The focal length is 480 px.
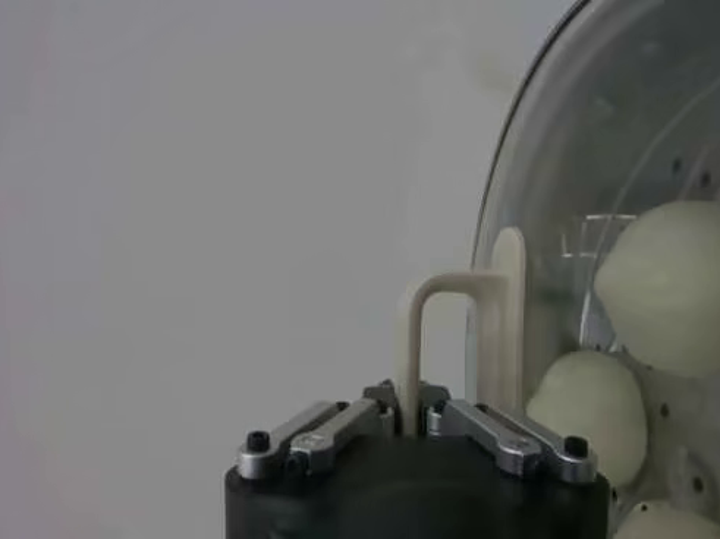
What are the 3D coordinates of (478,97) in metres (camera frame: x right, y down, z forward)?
(0.134, -0.193, 0.535)

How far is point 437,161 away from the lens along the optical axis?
0.53 meters

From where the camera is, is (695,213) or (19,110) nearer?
(695,213)

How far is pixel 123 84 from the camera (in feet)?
1.76

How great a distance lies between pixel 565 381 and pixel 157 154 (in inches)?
18.34

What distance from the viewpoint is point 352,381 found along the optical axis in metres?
0.51

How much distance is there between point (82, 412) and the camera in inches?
19.54

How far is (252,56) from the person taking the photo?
53.9 centimetres

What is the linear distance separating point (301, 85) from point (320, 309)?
0.25 meters

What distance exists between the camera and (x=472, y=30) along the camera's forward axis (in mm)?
546

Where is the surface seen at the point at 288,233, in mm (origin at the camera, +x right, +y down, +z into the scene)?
(-77, -39, 527)

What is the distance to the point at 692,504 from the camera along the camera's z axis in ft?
0.71

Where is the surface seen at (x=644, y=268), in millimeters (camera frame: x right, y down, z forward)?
(120, 0, 196)

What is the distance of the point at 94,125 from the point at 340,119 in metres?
0.27

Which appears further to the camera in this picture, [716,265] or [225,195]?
[225,195]

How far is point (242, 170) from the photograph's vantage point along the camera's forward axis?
1.738 feet

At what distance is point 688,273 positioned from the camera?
183 mm

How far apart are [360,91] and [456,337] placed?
11.45 inches

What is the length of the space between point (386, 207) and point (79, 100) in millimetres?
353

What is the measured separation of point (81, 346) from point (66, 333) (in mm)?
21

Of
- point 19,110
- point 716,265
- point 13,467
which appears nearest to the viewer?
point 716,265

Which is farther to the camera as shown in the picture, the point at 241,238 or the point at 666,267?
the point at 241,238

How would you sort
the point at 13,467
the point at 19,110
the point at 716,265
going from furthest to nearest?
the point at 19,110 → the point at 13,467 → the point at 716,265
